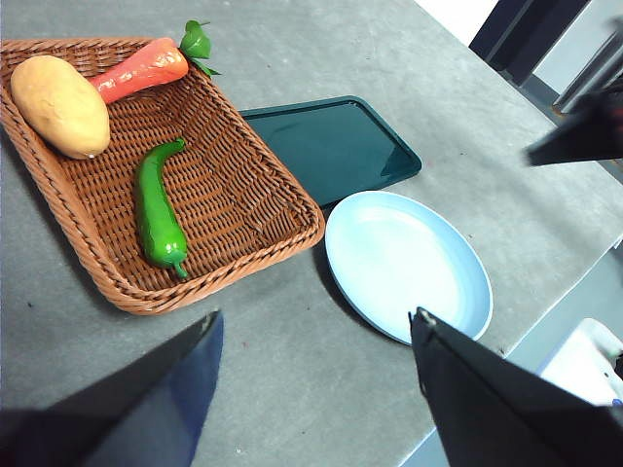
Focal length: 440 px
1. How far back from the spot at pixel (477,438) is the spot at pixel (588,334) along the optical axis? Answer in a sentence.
How much farther the spot at pixel (588,334) is than the spot at pixel (477,438) from the camera: 45.3 cm.
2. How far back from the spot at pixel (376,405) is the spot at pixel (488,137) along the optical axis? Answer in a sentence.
How much farther the spot at pixel (488,137) is than the spot at pixel (376,405) from the camera: 40.4 cm.
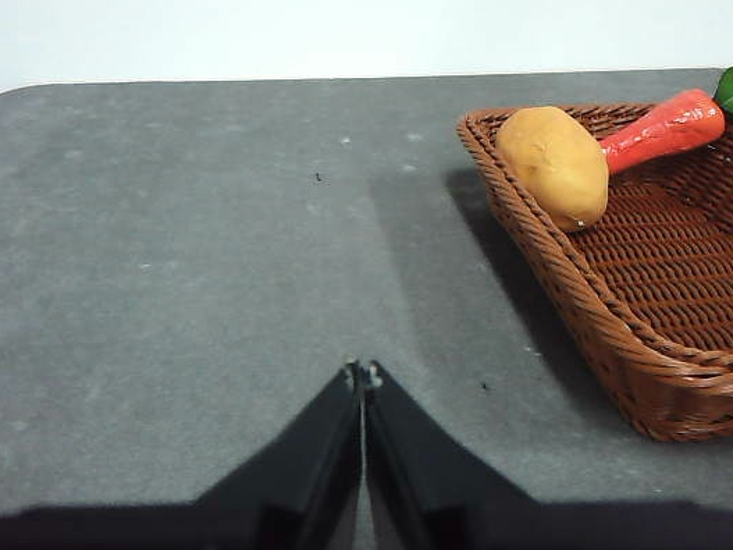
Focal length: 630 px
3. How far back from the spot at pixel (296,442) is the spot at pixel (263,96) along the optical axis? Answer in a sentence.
How much farther the spot at pixel (263,96) is than the spot at pixel (296,442) from the camera: 57.7 cm.
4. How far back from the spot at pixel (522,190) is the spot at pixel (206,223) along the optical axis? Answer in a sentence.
How much farther the spot at pixel (206,223) is than the spot at pixel (522,190) from the camera: 9.0 cm.
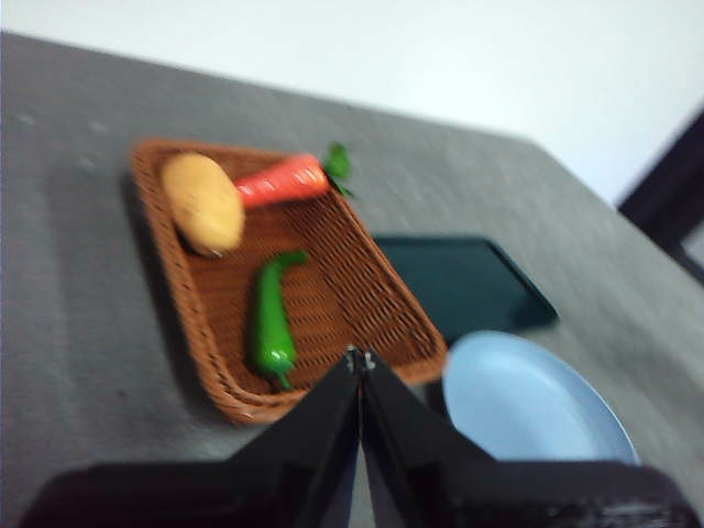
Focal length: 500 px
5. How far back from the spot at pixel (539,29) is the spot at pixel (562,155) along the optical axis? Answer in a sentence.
How much farther the spot at pixel (562,155) is than the spot at pixel (539,29) from the camera: 32.1 cm.
